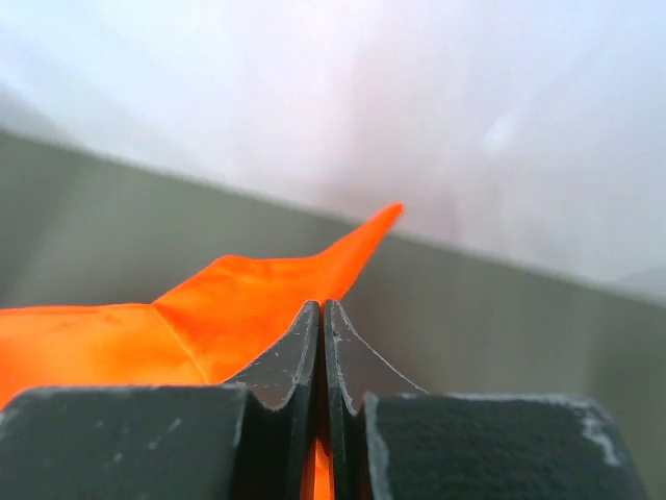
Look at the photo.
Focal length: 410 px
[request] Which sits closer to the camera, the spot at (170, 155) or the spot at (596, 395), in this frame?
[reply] the spot at (596, 395)
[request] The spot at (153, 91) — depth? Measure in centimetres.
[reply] around 29.8 centimeters
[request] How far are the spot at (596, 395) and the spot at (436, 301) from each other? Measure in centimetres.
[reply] around 13.6 centimeters
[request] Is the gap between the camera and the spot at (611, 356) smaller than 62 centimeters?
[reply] yep
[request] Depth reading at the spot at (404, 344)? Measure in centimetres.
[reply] around 34.3 centimeters
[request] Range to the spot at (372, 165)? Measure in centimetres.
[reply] around 28.7 centimeters
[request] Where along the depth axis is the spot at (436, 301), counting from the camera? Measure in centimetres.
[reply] around 35.0 centimeters
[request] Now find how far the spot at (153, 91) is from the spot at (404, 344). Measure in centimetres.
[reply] around 27.8 centimeters
